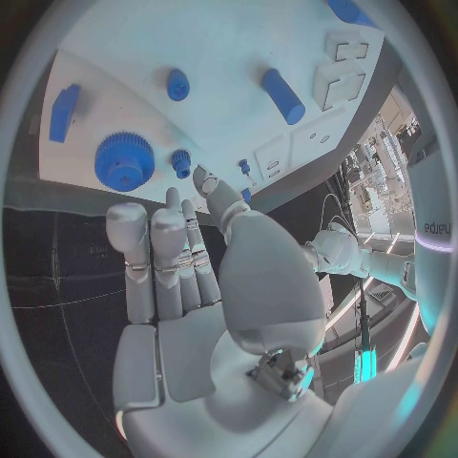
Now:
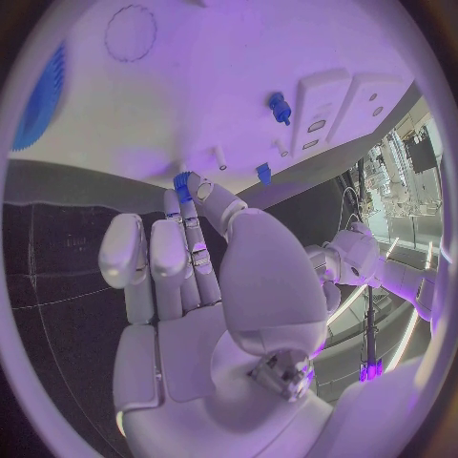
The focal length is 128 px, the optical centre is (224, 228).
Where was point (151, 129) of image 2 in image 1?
[183, 183]
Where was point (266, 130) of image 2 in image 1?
[241, 174]
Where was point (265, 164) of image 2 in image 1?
[246, 189]
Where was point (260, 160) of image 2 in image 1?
[243, 187]
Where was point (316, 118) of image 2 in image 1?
[270, 162]
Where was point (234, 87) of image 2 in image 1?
[220, 164]
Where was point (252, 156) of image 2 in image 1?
[235, 186]
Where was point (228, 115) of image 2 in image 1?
[219, 173]
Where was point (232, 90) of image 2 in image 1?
[219, 165]
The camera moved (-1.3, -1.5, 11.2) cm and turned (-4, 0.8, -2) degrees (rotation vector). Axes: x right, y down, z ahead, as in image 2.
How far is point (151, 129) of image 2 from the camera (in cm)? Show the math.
In image 1: (183, 183)
Lens distortion: too large to triangulate
Estimated depth: about 7.2 cm
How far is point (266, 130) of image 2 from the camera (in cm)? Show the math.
In image 1: (241, 174)
Lens distortion: too large to triangulate
Estimated depth: about 11.5 cm
